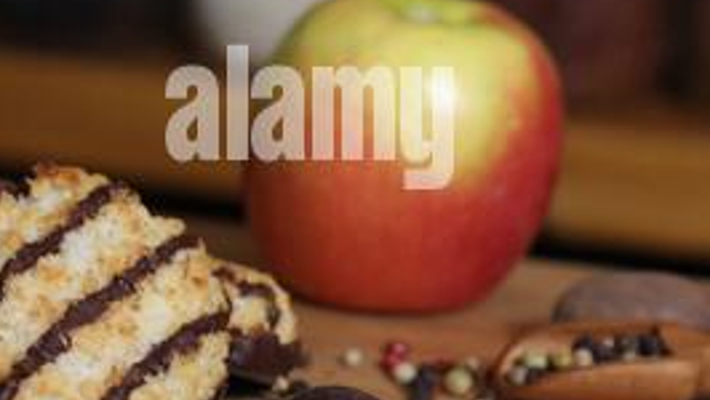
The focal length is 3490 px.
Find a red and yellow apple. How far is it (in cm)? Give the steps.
Location: (375, 198)
Endpoints: (342, 305), (492, 6)
Size in the image = √((492 − 342)² + (305 − 6)²) = 335 px
Actual size ≈ 8.3 cm
Depth = focal length × actual size / size in the image = 3490 × 8.3 / 335 = 86.5 cm
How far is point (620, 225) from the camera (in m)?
1.107
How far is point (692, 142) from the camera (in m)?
1.096
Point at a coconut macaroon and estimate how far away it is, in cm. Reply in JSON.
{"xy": [76, 324], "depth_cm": 72.6}
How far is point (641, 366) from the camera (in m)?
0.789
